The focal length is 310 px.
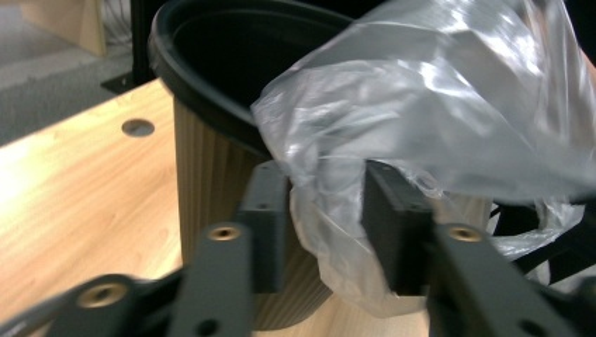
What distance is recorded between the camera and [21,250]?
12.57 inches

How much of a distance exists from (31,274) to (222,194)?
26.5cm

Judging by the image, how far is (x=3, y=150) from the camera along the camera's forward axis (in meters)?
0.400

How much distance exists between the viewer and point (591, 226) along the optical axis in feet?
1.464

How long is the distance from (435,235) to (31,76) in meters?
1.999

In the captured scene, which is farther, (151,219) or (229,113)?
(151,219)

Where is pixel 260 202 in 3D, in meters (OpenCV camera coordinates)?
(-0.010, 0.009, 0.079)

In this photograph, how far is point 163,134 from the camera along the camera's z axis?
50.7 centimetres

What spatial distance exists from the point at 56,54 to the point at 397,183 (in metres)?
2.183

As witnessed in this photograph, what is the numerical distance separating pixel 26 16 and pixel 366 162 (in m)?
2.548

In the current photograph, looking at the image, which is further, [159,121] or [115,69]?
[115,69]

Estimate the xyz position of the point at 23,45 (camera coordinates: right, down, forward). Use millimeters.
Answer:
(-1485, -666, 1640)

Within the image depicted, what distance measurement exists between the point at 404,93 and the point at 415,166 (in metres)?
0.031

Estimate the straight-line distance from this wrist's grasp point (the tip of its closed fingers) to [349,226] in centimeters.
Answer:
1.7

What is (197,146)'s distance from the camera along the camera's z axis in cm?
18.5

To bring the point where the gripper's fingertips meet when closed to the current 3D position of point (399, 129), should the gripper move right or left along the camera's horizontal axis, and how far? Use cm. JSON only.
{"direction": "right", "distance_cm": 2.7}

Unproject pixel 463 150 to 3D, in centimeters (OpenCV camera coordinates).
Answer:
(6.9, -0.7, 12.7)

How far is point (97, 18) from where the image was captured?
5.501 feet

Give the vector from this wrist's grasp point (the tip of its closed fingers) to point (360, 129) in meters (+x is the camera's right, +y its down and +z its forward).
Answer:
(0.013, -0.022, -0.003)

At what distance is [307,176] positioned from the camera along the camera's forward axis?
0.108 m

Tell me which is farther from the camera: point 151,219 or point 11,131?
point 11,131

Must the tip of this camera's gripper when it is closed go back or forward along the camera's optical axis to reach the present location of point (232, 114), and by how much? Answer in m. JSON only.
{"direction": "forward", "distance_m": 0.025}

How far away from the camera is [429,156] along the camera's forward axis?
118 mm

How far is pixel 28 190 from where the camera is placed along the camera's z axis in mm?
370

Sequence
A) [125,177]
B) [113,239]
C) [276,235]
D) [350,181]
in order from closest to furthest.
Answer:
[276,235] < [350,181] < [113,239] < [125,177]

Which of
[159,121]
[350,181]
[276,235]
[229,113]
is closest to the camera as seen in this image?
[276,235]

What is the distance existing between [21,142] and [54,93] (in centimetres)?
133.2
